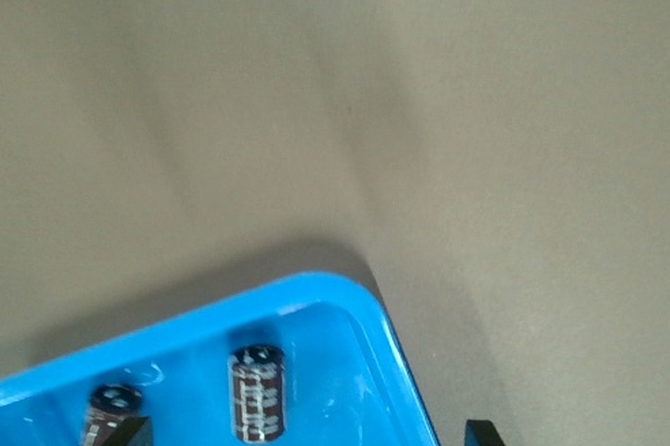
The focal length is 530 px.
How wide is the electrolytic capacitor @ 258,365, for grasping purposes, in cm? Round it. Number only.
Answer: 3
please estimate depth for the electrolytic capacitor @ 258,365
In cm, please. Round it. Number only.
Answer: 27
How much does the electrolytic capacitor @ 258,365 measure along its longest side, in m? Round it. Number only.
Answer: 0.05
